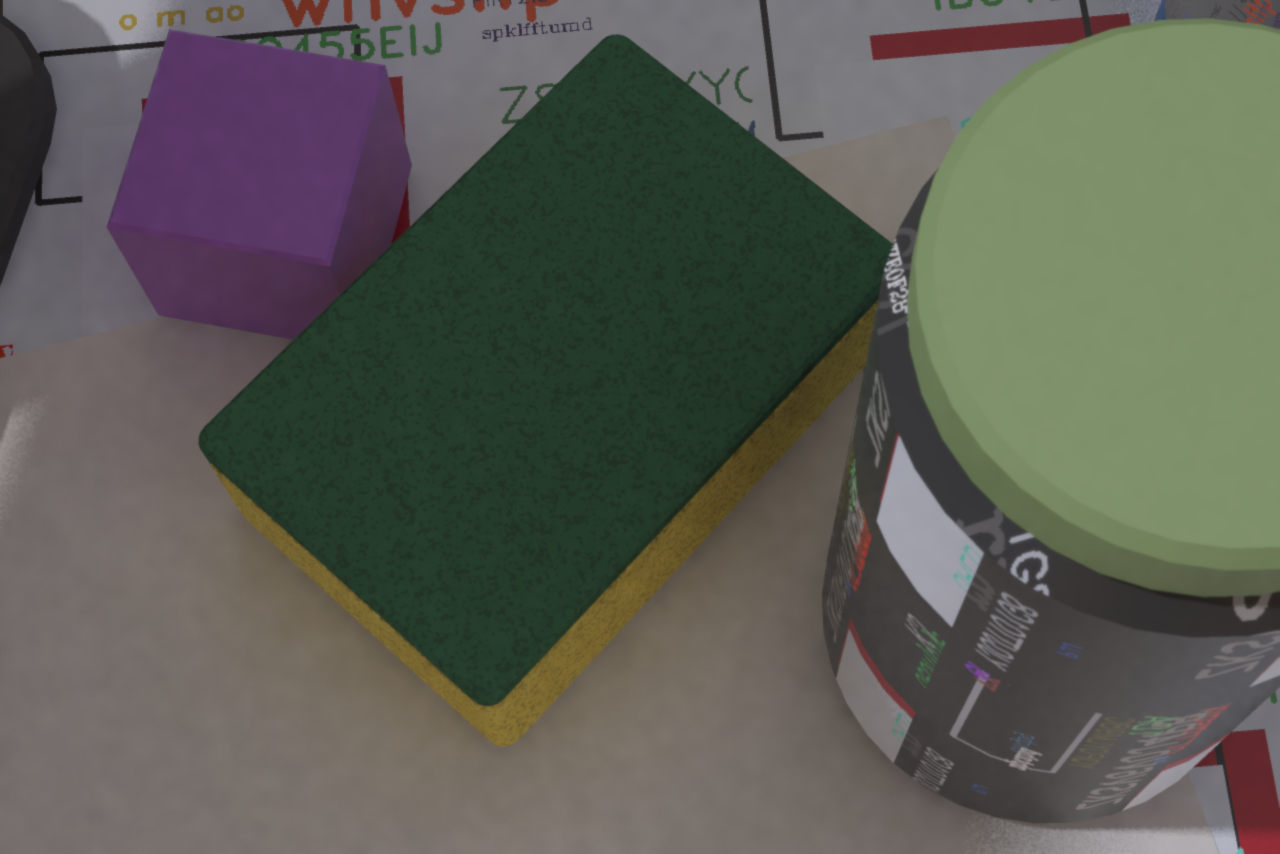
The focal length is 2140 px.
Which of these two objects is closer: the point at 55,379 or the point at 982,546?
the point at 982,546

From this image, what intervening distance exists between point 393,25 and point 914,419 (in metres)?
0.215

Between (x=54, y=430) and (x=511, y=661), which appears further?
(x=54, y=430)

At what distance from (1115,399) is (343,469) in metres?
0.162

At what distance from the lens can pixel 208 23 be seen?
1.469 ft

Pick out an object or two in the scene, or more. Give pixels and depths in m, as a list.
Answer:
- sponge (554, 384): 0.375 m

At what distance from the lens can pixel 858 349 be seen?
39.9 centimetres

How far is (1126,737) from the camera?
0.313 metres

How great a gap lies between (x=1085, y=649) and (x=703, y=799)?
0.423 feet

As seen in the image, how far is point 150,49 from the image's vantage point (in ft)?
1.463

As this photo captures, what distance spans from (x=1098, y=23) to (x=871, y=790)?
0.168 metres

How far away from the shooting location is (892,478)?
28.2 cm

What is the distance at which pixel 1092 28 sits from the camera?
17.42 inches

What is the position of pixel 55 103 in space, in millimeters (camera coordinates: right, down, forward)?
(-120, -66, 438)

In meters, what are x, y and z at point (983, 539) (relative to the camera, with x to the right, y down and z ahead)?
(0.042, 0.014, 0.263)

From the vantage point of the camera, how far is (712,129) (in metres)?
0.392

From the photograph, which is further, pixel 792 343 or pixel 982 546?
pixel 792 343

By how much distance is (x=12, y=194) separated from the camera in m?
0.424
